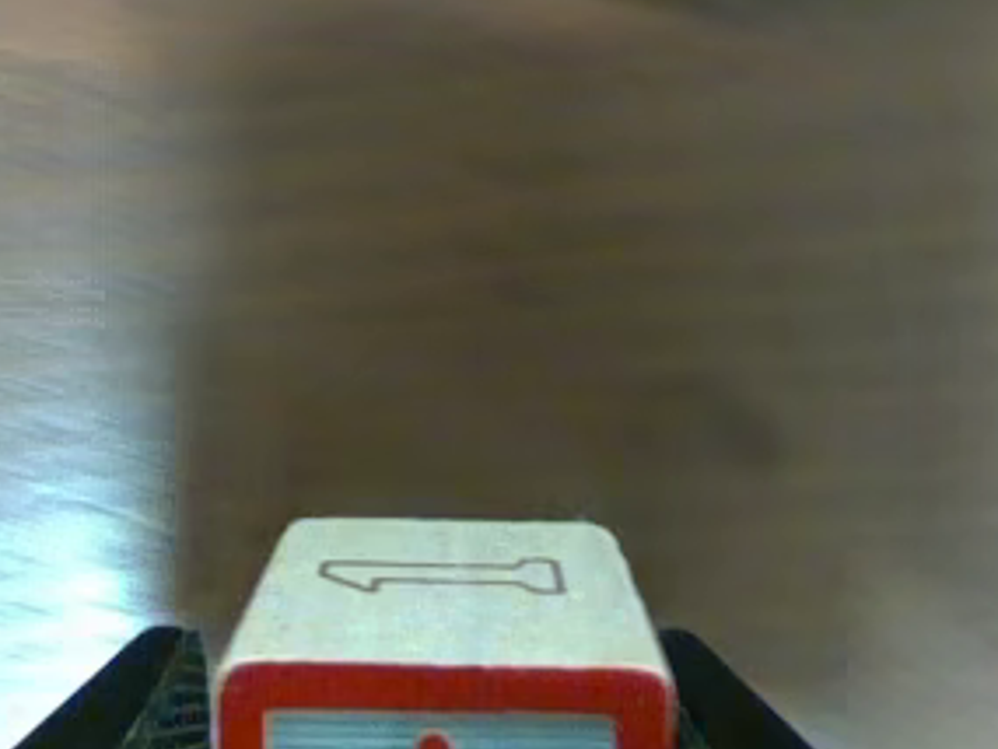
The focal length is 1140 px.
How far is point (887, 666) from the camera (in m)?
0.102
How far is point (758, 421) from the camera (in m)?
0.100
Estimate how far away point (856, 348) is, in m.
0.099
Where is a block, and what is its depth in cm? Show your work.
Position in the image: (449, 705)
Edges: (218, 717), (674, 717)
Span in the image = 674 - 218 = 456 px
Physical span ≈ 2.9 cm
Depth = focal length * physical span / span in the image = 1140 * 2.9 / 456 = 7.2 cm
